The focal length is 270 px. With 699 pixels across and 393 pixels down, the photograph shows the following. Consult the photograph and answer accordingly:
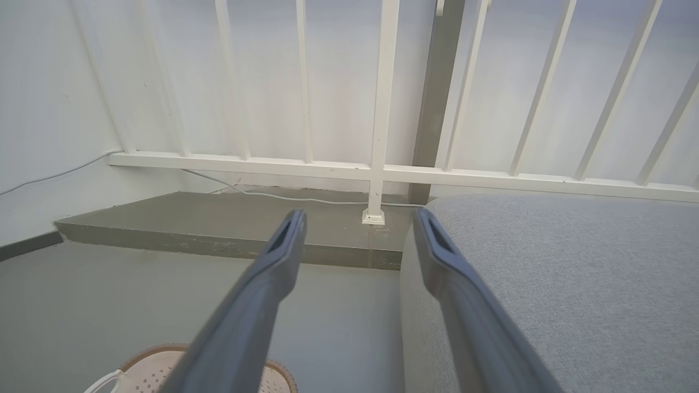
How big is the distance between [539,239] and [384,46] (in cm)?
51.1

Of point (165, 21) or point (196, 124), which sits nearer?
point (165, 21)

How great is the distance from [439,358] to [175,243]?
0.793 meters

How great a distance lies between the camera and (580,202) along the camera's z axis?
427 mm

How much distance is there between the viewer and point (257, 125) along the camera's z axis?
0.984 m

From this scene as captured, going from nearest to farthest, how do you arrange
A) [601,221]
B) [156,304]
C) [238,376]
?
[238,376] → [601,221] → [156,304]

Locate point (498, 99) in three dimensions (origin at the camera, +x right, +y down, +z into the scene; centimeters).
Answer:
(48.0, -30.9, 84.4)

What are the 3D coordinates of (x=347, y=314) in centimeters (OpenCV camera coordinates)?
(-0.1, 28.4, 63.6)

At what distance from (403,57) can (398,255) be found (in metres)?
0.609

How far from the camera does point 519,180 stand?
2.387 feet

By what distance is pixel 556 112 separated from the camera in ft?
2.754

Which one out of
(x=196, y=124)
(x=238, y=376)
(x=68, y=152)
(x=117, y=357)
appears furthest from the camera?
(x=196, y=124)

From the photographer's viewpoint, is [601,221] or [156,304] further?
[156,304]

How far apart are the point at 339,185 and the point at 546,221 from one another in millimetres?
735

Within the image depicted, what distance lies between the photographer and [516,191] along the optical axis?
0.804 metres

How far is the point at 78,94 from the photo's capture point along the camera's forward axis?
704 mm

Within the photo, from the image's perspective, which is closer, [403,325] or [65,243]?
[403,325]

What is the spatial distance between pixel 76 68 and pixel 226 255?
0.650 m

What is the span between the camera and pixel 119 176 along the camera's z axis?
2.809ft

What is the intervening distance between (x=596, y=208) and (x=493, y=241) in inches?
7.91

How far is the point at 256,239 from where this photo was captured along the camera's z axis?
0.754 metres

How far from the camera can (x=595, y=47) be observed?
737mm

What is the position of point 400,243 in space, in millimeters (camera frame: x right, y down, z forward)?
(146, 134, 755)
